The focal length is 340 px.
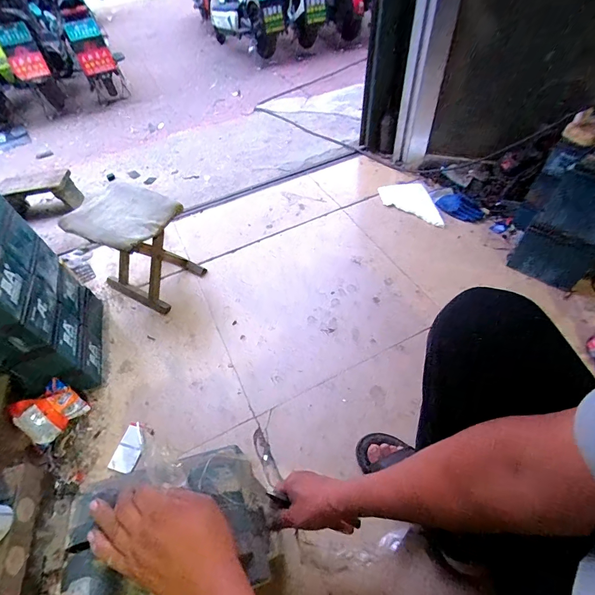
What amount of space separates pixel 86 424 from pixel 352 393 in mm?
674

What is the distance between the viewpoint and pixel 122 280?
3.657 ft

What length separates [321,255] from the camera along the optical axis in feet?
3.795

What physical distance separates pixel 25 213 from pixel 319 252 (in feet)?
4.793

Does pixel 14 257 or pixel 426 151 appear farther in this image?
pixel 426 151

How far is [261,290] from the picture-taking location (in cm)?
107.9

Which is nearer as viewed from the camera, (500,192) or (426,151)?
(500,192)

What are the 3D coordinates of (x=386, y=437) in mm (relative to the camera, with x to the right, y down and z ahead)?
(199, 313, 757)

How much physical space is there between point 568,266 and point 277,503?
104.7cm

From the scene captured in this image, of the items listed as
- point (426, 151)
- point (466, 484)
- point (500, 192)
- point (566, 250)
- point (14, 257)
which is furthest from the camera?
point (426, 151)

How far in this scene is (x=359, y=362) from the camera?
0.905m

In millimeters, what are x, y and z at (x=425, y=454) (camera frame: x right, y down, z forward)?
(150, 183, 394)

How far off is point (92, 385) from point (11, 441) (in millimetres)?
188

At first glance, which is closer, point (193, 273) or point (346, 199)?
point (193, 273)

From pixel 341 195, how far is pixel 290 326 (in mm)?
656

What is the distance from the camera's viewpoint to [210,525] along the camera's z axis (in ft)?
1.173

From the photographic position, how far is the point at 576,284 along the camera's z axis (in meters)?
1.059

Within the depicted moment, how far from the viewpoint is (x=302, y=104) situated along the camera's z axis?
2.158 m

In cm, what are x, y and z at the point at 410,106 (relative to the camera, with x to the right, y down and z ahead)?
(37.5, -63.3, 111.7)

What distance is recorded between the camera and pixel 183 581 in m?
0.329

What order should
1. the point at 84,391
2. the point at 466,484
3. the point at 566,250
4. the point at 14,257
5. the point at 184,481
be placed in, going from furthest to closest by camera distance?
the point at 566,250 → the point at 84,391 → the point at 14,257 → the point at 184,481 → the point at 466,484

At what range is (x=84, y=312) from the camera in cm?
97.7

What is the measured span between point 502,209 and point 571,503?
1240 millimetres
